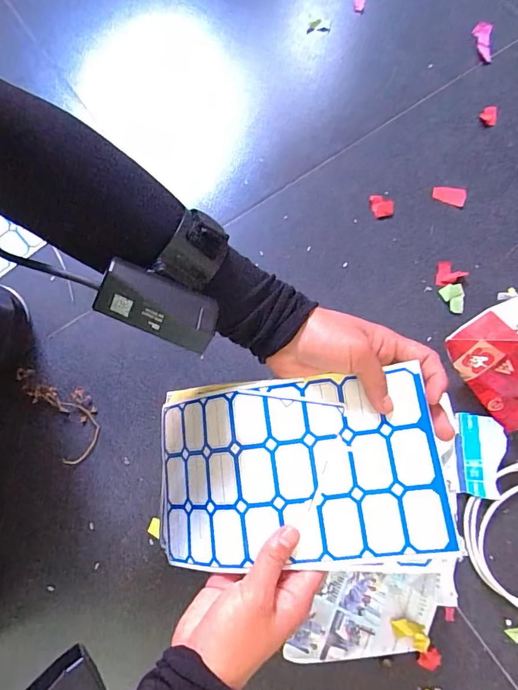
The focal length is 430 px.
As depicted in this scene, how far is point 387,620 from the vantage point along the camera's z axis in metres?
0.43

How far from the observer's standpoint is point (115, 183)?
0.879 ft

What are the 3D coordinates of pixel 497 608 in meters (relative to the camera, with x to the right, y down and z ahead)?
(0.242, 0.268, 0.440)

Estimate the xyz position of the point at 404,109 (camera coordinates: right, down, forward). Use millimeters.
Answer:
(196, -317, 590)

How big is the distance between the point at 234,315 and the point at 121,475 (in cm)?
26.9

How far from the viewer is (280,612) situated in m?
0.28

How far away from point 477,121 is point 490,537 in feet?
1.71

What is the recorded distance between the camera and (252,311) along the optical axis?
0.30 meters

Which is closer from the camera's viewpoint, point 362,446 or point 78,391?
point 362,446

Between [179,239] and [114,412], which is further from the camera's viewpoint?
[114,412]

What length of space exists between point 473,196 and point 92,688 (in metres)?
0.62

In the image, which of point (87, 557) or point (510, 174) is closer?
point (87, 557)

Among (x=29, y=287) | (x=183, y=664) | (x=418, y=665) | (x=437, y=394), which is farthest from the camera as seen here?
(x=29, y=287)

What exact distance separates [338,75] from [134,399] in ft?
1.73

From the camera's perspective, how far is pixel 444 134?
0.58 meters

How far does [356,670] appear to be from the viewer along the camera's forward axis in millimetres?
419

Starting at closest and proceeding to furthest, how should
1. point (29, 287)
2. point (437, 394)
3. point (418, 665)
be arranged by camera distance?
point (437, 394) < point (418, 665) < point (29, 287)

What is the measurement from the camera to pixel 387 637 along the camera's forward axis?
16.66 inches

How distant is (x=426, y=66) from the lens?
1.985 feet

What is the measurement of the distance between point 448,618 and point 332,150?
0.56 m

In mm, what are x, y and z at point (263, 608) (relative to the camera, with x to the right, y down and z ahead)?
(3, 164, 268)

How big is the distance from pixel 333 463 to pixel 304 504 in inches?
1.40

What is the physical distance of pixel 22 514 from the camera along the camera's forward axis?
1.496ft
